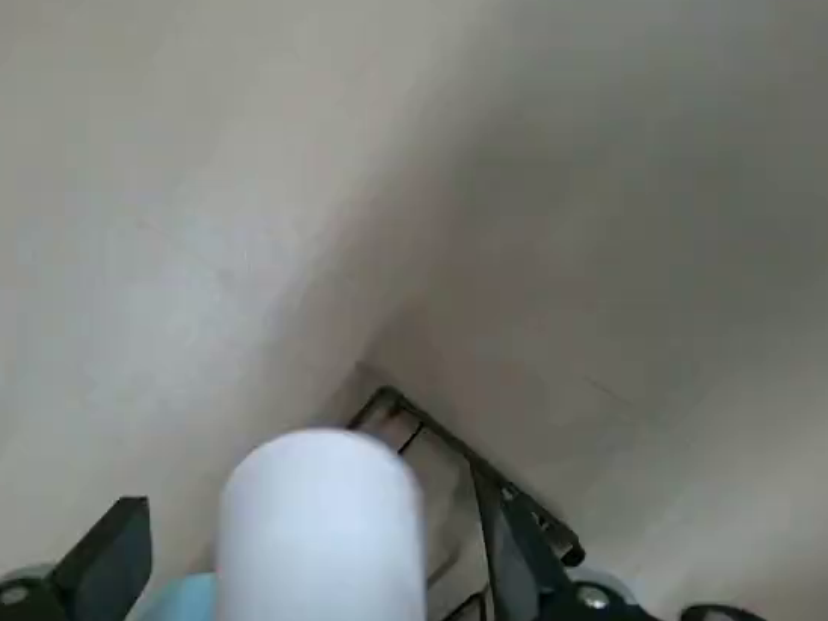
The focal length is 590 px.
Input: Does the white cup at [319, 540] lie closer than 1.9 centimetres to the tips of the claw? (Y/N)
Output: Y
